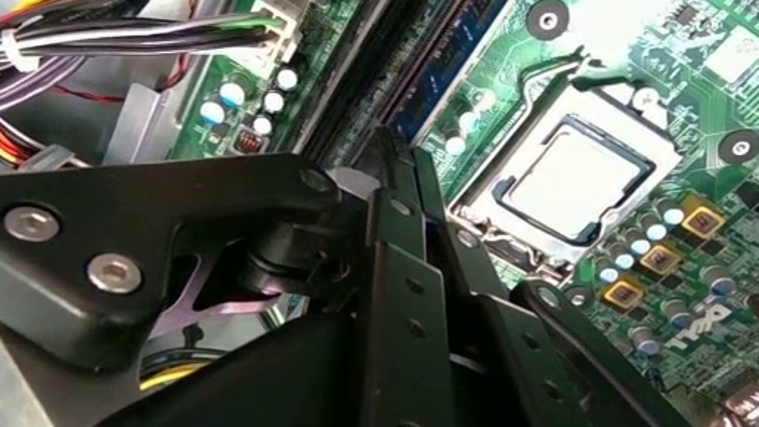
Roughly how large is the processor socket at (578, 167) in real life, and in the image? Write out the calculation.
Physical size ~ 5.6 cm
Opposite edges: (518, 241), (627, 107)
Size in the image = sqrt((627 - 518)**2 + (241 - 107)**2) = 173 px
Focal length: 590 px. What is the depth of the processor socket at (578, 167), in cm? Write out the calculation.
Distance from the camera = focal length * physical size / size in the image = 590 * 5.6 / 173 = 19.1 cm
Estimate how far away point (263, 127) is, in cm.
18.3
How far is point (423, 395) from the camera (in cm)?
7.5
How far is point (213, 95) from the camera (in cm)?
18.7
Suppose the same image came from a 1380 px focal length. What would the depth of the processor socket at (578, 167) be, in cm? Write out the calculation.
Distance from the camera = focal length * physical size / size in the image = 1380 * 5.6 / 173 = 44.7 cm
